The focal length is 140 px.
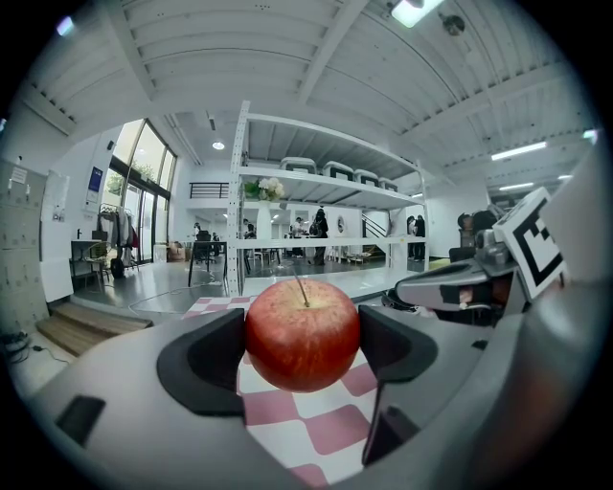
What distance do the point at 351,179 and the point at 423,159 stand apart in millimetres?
3117

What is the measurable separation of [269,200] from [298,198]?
0.62 meters

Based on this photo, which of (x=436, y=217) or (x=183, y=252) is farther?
(x=436, y=217)

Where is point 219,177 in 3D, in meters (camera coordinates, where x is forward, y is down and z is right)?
(5.317, -2.759, -3.645)

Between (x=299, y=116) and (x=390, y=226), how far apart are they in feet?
6.64

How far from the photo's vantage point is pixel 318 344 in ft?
0.20

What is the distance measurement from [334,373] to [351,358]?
0.01 metres

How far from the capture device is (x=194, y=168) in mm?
4857

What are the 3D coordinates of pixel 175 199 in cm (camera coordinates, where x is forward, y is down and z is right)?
(383.1, -145.7, -441.8)

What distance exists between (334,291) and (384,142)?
2.87 m

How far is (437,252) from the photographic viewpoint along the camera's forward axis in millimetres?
4363

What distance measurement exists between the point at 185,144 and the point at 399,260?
7.02 meters

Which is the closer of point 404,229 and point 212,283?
point 404,229

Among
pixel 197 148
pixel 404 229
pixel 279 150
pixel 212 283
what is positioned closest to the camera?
pixel 279 150

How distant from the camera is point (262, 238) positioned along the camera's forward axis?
85.0 cm

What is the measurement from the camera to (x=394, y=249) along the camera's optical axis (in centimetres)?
201.7

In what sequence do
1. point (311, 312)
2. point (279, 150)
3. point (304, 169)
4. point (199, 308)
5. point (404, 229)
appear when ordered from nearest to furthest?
1. point (311, 312)
2. point (199, 308)
3. point (304, 169)
4. point (279, 150)
5. point (404, 229)

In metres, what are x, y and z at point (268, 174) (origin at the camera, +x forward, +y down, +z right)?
(0.795, -0.401, -0.218)

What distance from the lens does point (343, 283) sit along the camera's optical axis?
1.25m

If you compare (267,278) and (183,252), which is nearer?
(267,278)

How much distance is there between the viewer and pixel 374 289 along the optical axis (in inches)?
44.64

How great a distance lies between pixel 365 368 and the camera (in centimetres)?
22.5

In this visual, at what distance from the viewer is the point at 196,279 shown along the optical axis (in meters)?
2.26
